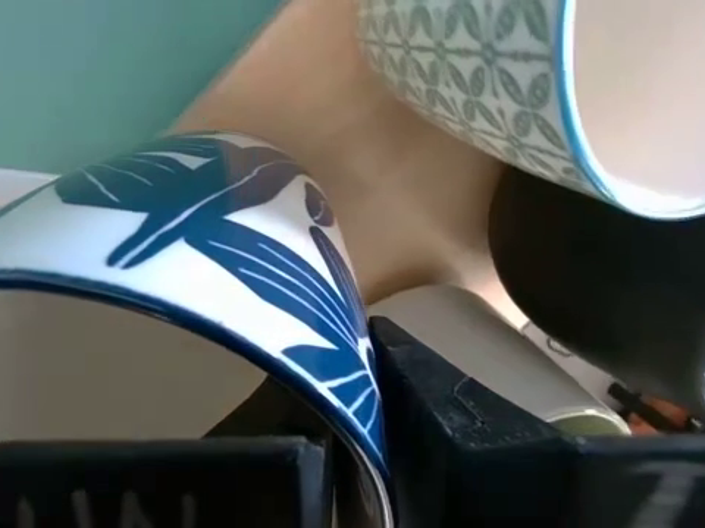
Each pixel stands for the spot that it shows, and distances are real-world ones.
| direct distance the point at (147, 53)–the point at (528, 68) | 16.3 centimeters. |
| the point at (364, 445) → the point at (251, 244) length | 3.8 centimeters. |
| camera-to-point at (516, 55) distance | 8.8 centimeters. |
